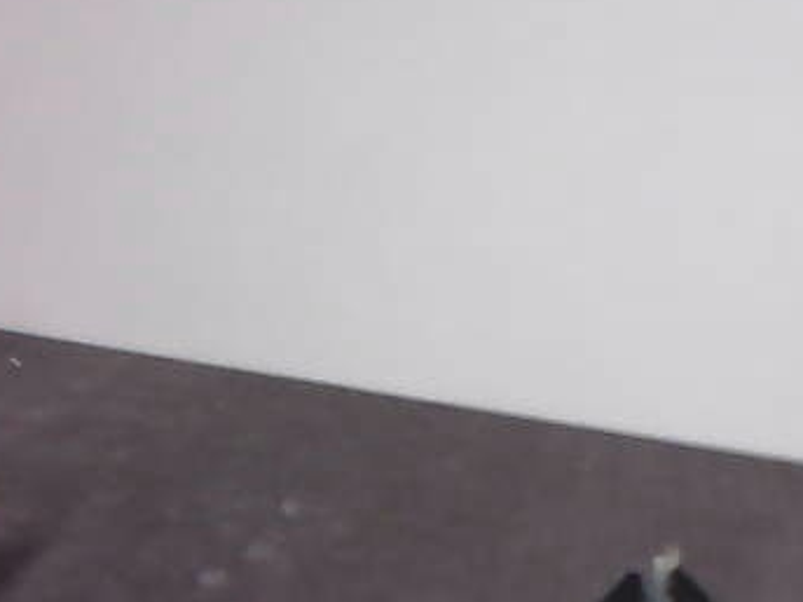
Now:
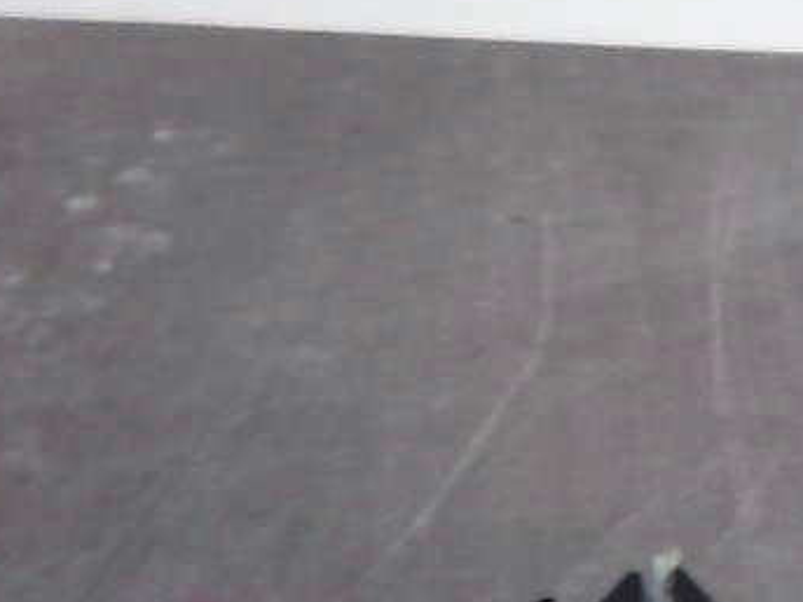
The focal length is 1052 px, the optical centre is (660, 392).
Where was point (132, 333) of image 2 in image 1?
out of view
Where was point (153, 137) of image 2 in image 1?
[281, 507]
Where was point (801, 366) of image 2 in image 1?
out of view
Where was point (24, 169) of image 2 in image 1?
[170, 533]
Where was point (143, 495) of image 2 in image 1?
out of view
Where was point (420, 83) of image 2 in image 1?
[513, 467]
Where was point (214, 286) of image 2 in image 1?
out of view
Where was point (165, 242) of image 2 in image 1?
out of view
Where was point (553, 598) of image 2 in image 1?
out of view
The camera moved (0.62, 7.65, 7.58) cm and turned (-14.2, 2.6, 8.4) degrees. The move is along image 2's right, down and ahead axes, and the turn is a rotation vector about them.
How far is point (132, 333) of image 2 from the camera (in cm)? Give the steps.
Match in image 1: out of view, so can't triangulate
Estimated depth ≈ 37.9 cm
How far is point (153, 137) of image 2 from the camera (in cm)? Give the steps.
Match in image 1: (281, 507)
Lens distortion: small
With the camera's turn undone = (281, 507) rotated by (14.2, -2.6, -8.4) degrees = (229, 304)
Shift in y = 304 - 137 = 167 px
Pixels from centre = 304 - 392 = -88 px
Depth = (focal length · move down - pixels from centre · move ahead) / shift = (1052 · 7.65 - (-88) · 7.58) / 167 = (8047.8 - (-667.04)) / 167 = 8714.84 / 167 = 52.2 cm
